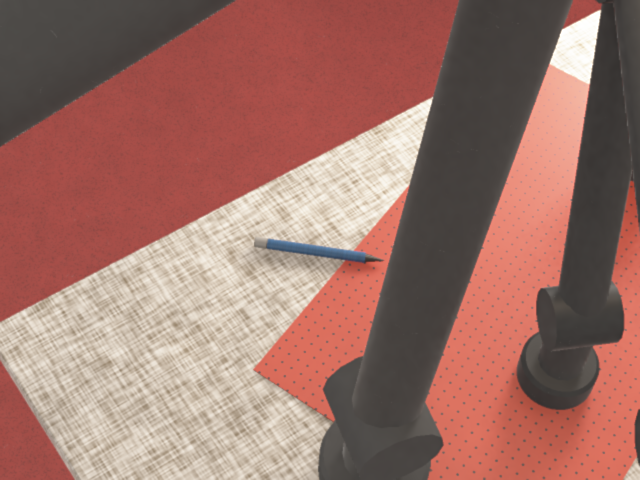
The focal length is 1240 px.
Depth-wise, point (520, 125) or point (314, 365): which comes first?
point (520, 125)
So how far away from us is the marker @ (314, 250) in this picture? No need to be exact. Say it as you would aloud.
one hundred thirty-one centimetres
Point (458, 84) and point (559, 364): which of them is farther from the lens?
point (559, 364)
In this picture, how far from the camera is point (365, 467)? No need to be exact. Say it as you would aloud.
one hundred five centimetres
How far apart are the marker @ (314, 250) and point (501, 433) in real space, point to point? No need to be exact. Say it as you would aloud.
twenty-seven centimetres
How far into the scene is point (501, 433), counting from the camera? No need to be exact. Say it as you would aloud.
one hundred twenty-one centimetres
I need to know: is point (295, 279) over 320 centimetres from the camera? Answer yes or no.
no
